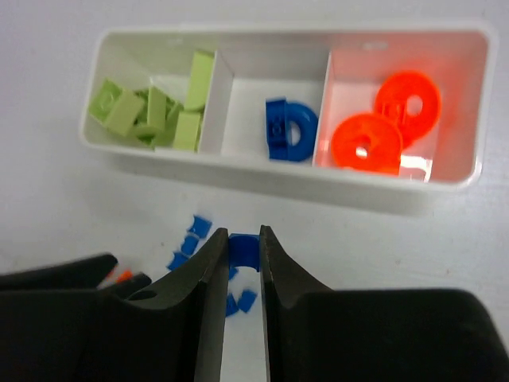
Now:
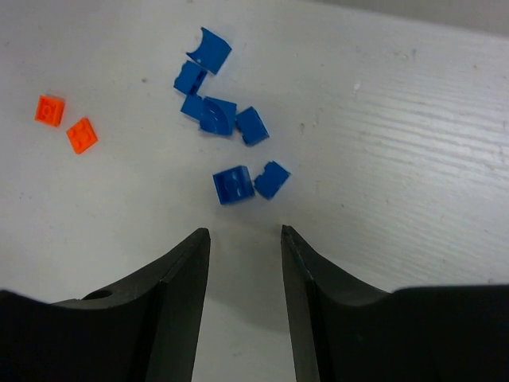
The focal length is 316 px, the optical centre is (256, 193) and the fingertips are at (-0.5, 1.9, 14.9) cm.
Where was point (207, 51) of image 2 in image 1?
[198, 226]
